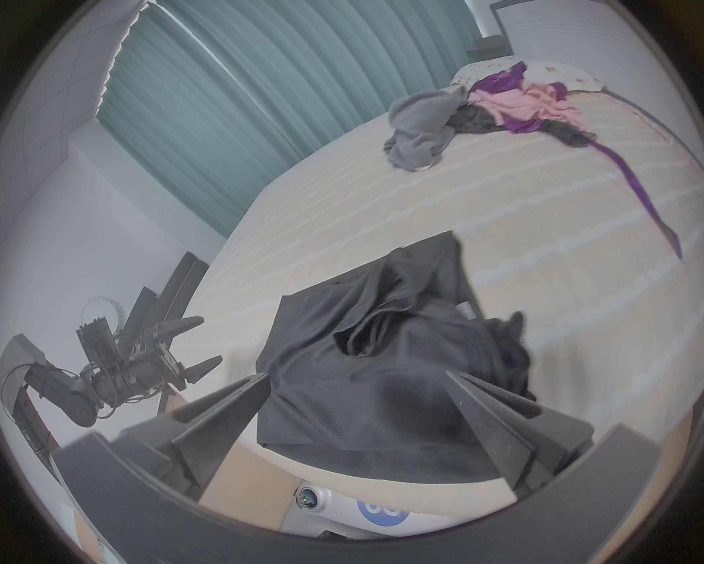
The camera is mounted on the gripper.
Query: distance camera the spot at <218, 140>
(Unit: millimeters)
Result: 1227 millimetres
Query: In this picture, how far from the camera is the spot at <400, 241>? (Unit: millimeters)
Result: 254 millimetres
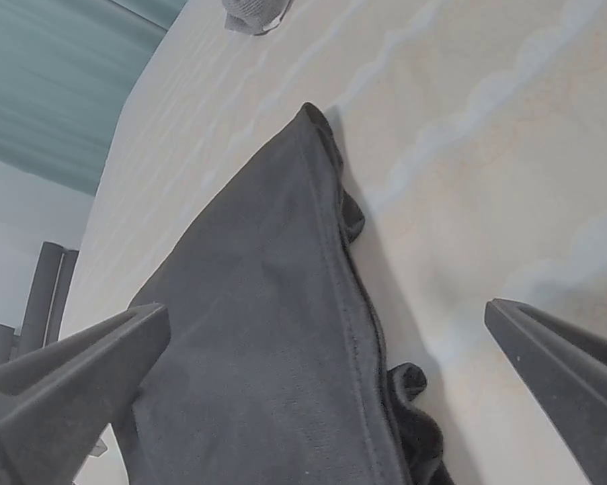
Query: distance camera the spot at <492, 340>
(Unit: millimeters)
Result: 116 millimetres
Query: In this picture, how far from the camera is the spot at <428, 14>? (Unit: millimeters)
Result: 160 millimetres
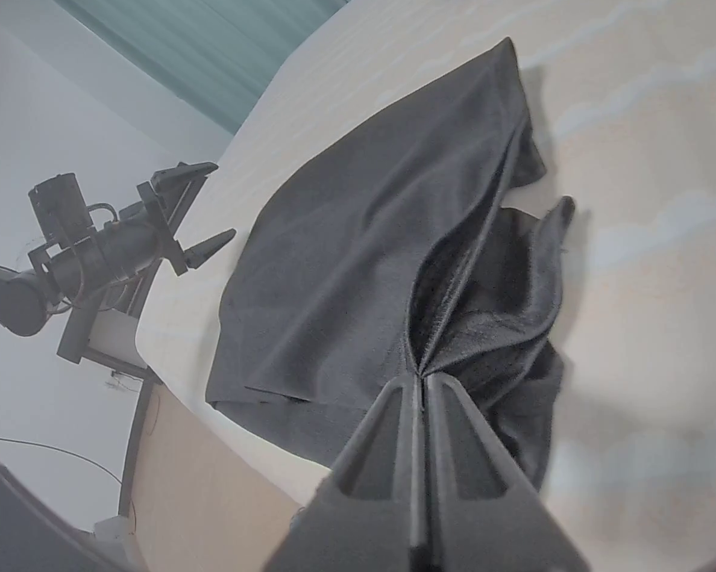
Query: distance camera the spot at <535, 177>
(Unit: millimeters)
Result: 124 millimetres
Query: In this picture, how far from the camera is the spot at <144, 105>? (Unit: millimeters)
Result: 1943 millimetres
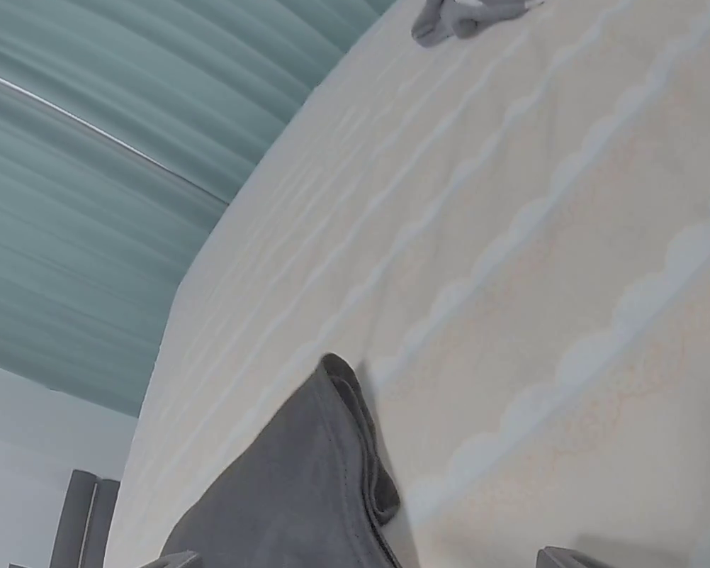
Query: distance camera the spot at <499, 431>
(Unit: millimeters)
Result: 124 millimetres
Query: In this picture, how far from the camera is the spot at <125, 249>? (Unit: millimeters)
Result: 1599 millimetres
